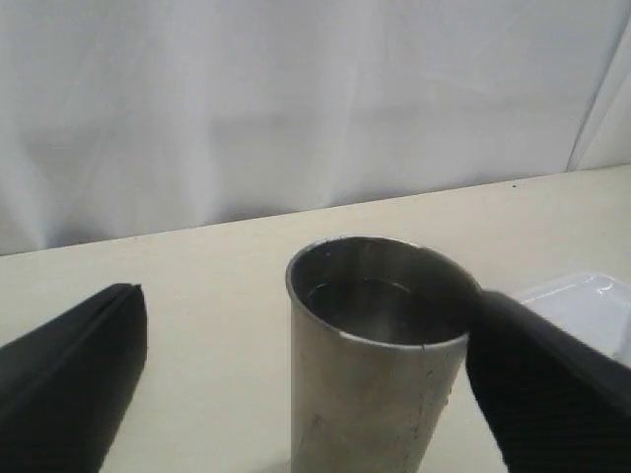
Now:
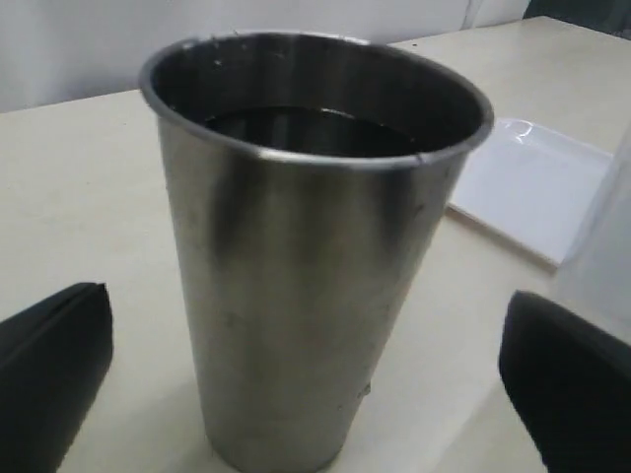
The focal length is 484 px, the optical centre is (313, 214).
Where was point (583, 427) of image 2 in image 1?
on the gripper
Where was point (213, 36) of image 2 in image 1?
[327, 240]
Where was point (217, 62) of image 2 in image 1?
[328, 254]
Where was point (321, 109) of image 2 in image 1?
[389, 283]
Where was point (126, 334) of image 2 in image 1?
[245, 416]
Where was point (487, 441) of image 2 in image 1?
out of view
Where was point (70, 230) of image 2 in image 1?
[216, 329]
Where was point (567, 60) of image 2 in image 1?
out of view
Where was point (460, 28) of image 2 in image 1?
[564, 170]
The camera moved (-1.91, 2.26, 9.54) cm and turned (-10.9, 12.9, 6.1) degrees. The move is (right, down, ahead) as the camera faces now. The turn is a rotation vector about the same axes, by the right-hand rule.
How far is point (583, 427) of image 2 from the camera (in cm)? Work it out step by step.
Same point in image 1: it moves with the camera, so can't triangulate
Estimated depth: about 9.0 cm
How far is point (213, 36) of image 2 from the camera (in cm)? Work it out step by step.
Same point in image 1: (327, 240)
Lens distortion: small
Without the rotation = (327, 240) rotated by (10.9, -12.9, -6.1) degrees = (214, 151)
Disparity in y = 151 - 36 = 115 px
Pixels from centre = 151 - 214 = -63 px
Depth = (focal length * move down - pixels from centre * move ahead) / disparity = (484 * 2.26 - (-63) * 9.54) / 115 = (1093.84 - (-601.02)) / 115 = 1694.86 / 115 = 14.7 cm
